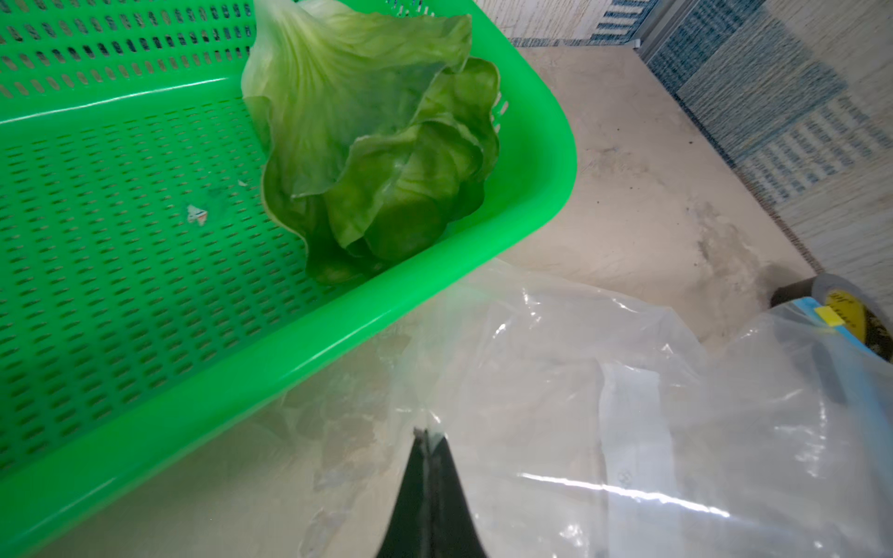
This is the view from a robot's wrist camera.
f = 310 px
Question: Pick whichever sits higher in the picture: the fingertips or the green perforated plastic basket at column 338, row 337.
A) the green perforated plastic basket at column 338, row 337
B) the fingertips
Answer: A

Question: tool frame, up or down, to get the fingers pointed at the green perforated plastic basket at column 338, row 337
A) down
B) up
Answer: B

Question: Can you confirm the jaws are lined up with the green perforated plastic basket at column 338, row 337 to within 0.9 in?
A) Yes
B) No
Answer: B

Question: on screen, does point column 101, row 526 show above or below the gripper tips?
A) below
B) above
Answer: A

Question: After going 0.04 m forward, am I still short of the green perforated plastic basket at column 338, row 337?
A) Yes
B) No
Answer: B

